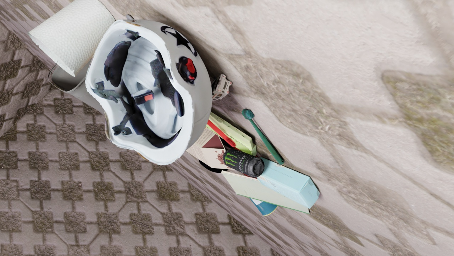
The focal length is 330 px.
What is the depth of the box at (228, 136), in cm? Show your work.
Edges: (208, 120), (256, 151)
Actual size parallel to the image plane ~ 15.3 cm
Size in the image = sqrt((256 - 208)**2 + (151 - 120)**2) = 57 px
Depth = focal length * actual size / size in the image = 330 * 15.3 / 57 = 88.6 cm
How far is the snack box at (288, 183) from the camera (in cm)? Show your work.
Edges: (263, 169), (318, 198)
Actual size parallel to the image plane ~ 15.8 cm
Size in the image = sqrt((318 - 263)**2 + (198 - 169)**2) = 62 px
Depth = focal length * actual size / size in the image = 330 * 15.8 / 62 = 84.1 cm
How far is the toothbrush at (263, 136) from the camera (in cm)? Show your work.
Edges: (244, 109), (283, 163)
Actual size parallel to the image plane ~ 15.0 cm
Size in the image = sqrt((283 - 244)**2 + (163 - 109)**2) = 67 px
Depth = focal length * actual size / size in the image = 330 * 15.0 / 67 = 73.9 cm
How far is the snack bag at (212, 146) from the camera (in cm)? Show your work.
Edges: (194, 142), (232, 169)
Actual size parallel to the image plane ~ 14.3 cm
Size in the image = sqrt((232 - 194)**2 + (169 - 142)**2) = 47 px
Depth = focal length * actual size / size in the image = 330 * 14.3 / 47 = 100.4 cm
